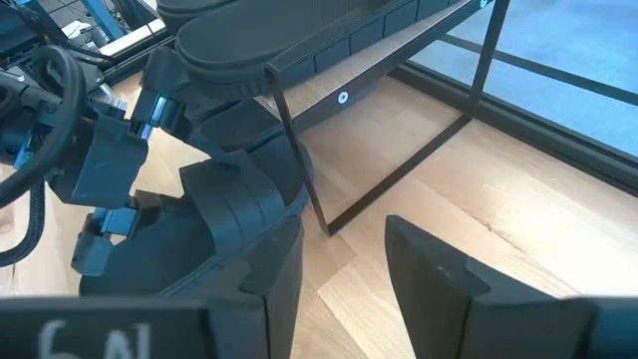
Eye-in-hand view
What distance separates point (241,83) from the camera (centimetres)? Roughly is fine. 18 cm
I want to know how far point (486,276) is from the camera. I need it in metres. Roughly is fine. 0.06 m
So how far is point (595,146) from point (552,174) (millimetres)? 41 mm
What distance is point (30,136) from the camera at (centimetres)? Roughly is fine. 20 cm
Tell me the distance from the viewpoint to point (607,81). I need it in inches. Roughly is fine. 60 in
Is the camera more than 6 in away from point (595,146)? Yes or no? Yes
